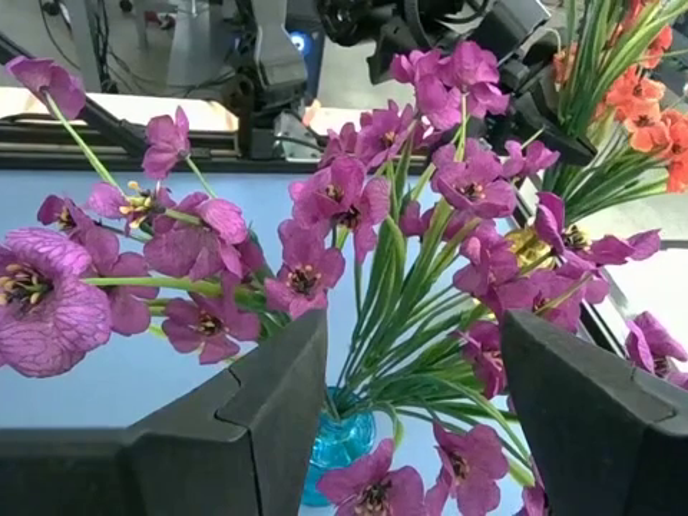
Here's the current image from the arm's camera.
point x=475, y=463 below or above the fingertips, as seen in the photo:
Below
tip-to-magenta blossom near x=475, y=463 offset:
2.1 centimeters right; 6.6 centimeters down; 2.6 centimeters forward
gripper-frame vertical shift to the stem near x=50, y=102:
4.6 centimeters up
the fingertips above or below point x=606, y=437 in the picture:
Above
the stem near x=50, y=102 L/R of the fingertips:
Left
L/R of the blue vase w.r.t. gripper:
Left
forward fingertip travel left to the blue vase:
15.9 centimeters
